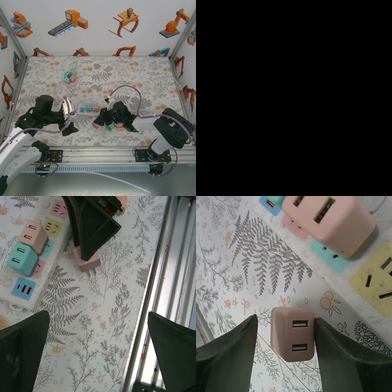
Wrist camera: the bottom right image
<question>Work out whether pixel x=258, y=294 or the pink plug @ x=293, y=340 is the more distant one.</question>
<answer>Pixel x=258, y=294</answer>
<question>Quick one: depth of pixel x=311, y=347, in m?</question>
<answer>0.143 m</answer>
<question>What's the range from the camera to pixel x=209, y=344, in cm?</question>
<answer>8.7 cm</answer>
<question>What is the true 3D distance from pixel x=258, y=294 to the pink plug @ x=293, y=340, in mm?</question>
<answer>101 mm</answer>
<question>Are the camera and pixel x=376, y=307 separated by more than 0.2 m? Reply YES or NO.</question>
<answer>NO</answer>
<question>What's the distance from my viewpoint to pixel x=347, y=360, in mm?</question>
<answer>66 mm</answer>
